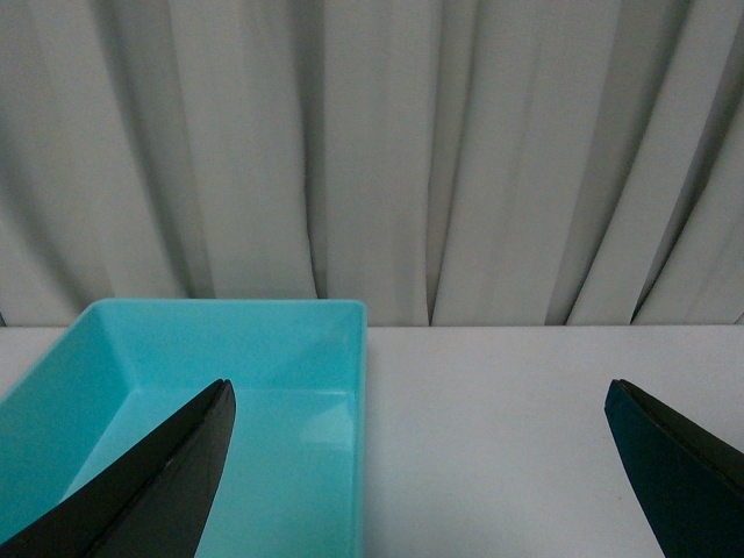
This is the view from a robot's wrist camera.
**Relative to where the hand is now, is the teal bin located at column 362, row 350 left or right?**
Relative to the gripper, the teal bin located at column 362, row 350 is on the left.

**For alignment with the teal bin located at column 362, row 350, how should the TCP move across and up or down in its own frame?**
The sideways and vertical offset from the gripper's axis to the teal bin located at column 362, row 350 is 0.016 m to the left and 0.146 m down.

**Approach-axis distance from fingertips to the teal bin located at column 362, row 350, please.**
The teal bin located at column 362, row 350 lies ahead of the gripper tips, along the gripper axis, by 0.199 m.

